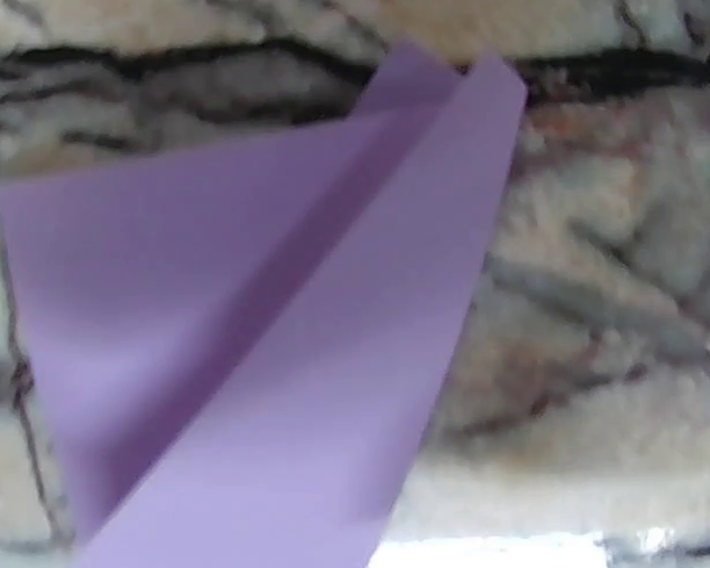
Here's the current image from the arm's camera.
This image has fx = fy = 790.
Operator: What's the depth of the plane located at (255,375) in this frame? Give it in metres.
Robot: 0.117
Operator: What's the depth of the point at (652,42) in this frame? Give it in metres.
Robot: 0.101
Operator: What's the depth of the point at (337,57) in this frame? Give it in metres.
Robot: 0.108
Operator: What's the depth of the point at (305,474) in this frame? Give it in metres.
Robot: 0.123
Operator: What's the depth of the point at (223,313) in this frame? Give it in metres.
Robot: 0.118
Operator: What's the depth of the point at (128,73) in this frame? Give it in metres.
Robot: 0.112
